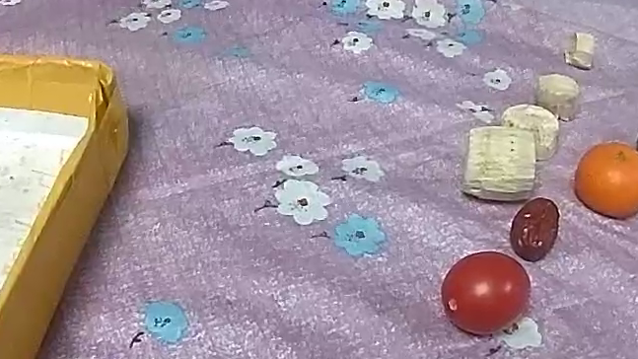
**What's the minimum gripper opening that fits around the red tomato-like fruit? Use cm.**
Roughly 3.0 cm

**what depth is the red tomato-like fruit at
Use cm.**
Roughly 19.3 cm

